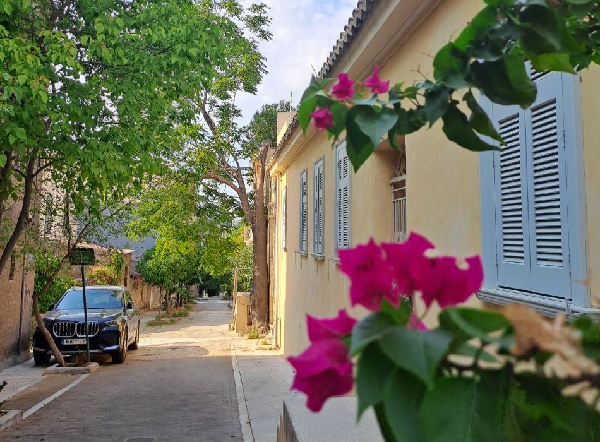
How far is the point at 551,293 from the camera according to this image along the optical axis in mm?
2965

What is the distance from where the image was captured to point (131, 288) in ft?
100

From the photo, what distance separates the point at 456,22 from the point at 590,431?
13.8 feet

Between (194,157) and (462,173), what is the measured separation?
51.9ft

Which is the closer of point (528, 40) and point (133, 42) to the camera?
point (528, 40)

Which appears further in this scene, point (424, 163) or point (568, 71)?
point (424, 163)

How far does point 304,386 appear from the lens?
2.00 feet

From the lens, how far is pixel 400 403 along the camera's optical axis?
59 centimetres

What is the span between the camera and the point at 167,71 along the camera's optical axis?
23.2 ft

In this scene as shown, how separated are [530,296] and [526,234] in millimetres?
390

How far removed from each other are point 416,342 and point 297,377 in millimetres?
150

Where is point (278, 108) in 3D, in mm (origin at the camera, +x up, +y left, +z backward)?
(6404, 1245, -28984)

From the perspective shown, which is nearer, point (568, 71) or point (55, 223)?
point (568, 71)

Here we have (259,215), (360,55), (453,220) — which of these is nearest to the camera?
(453,220)

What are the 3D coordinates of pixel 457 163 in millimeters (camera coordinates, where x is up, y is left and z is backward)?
(484, -1321, -4254)

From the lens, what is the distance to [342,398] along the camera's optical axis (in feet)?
15.1

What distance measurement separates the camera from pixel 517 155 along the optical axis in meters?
3.37

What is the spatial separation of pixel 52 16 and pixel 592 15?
25.3ft

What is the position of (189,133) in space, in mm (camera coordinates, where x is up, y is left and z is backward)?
(3211, 4045, -18625)

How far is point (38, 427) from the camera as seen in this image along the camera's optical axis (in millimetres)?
7293

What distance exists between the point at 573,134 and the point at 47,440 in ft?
23.2

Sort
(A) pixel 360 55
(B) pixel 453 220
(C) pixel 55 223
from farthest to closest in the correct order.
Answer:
(C) pixel 55 223, (A) pixel 360 55, (B) pixel 453 220

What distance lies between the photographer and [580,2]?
4.07ft
